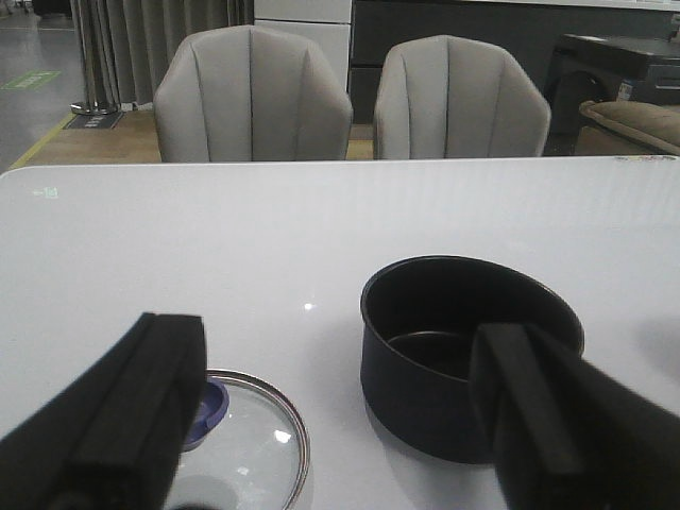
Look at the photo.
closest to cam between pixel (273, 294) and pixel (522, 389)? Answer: pixel (522, 389)
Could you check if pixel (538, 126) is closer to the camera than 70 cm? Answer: no
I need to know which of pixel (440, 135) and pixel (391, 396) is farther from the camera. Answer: pixel (440, 135)
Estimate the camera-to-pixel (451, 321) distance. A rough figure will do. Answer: 50 cm
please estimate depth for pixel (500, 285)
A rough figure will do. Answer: 46 cm
